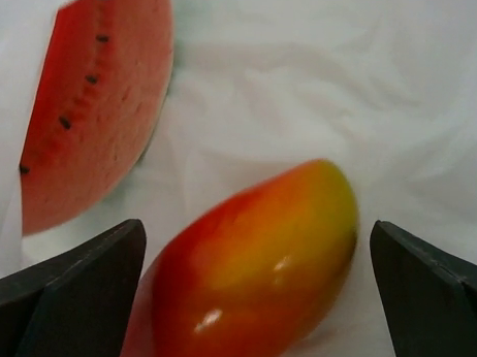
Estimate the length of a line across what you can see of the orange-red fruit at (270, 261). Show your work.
Physical size ≈ 9.3 cm
Endpoints: (154, 356), (353, 194)
Apparent size = sqrt((353 - 154)^2 + (356 - 194)^2) = 257 px
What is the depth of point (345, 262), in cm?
14.8
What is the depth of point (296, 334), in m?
0.136
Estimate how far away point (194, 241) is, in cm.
13.7
